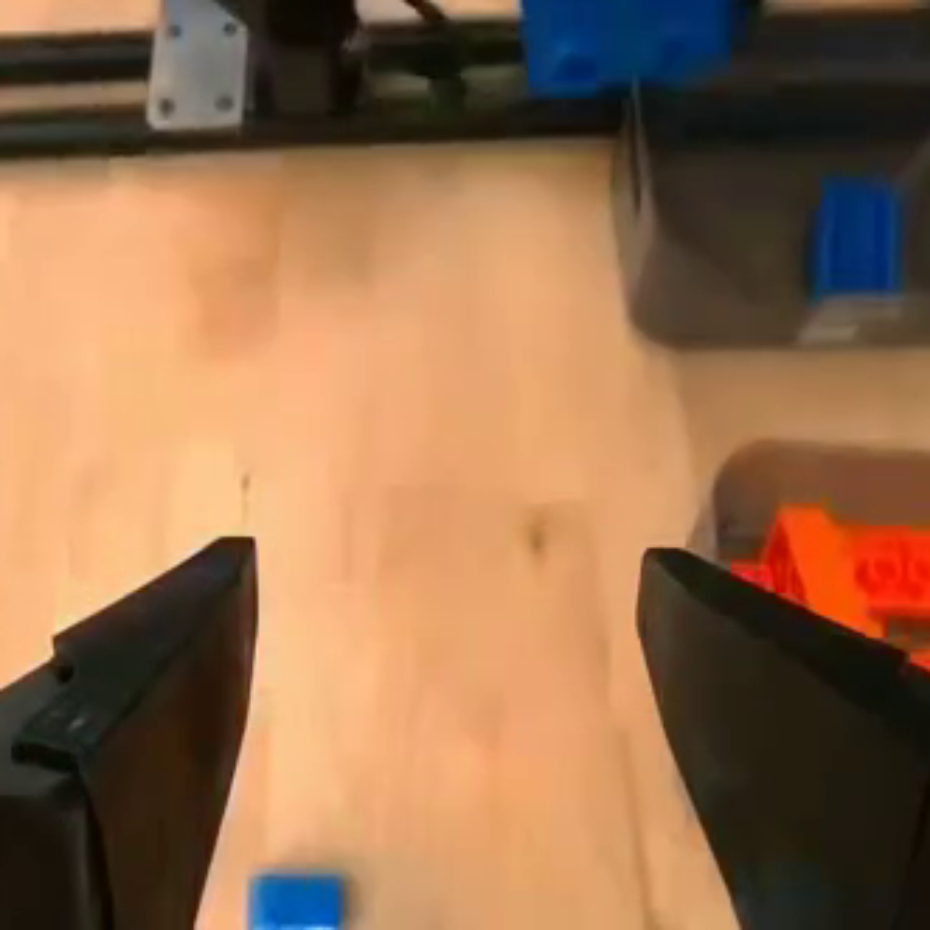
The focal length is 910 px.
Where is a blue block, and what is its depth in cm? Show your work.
Position in the image: (855, 240)
Edge pixels: (810, 238), (903, 238)
Size in pixels = 903 - 810 = 93 px
Physical size ≈ 4.1 cm
Depth = focal length · physical size / size in pixels = 910 · 4.1 / 93 = 40.1 cm
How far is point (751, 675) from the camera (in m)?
0.084
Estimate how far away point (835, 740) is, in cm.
7.2
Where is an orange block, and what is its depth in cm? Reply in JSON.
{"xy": [804, 549], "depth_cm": 34.1}
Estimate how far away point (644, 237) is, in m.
0.398
